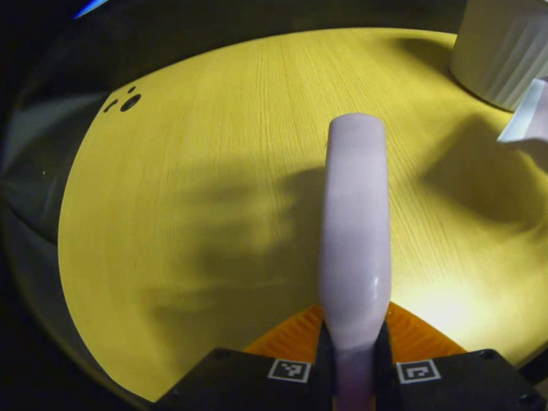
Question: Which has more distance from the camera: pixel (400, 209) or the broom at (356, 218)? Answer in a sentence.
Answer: Between the broom at (356, 218) and pixel (400, 209), the one lying at greater depth is pixel (400, 209).

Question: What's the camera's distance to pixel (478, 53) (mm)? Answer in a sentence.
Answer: The estimated depth of pixel (478, 53) from the camera is 172 millimetres.

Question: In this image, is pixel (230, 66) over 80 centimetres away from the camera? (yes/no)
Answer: no

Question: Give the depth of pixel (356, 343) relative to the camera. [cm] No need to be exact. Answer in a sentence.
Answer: Seen from the camera, pixel (356, 343) lies at a depth of 10 centimetres.

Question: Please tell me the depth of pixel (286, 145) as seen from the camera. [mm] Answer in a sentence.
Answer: Relative to the camera, pixel (286, 145) sits at a depth of 263 millimetres.

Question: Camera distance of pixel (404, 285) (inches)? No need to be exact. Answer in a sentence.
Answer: From the viewpoint of this photo, pixel (404, 285) is 7 inches away.

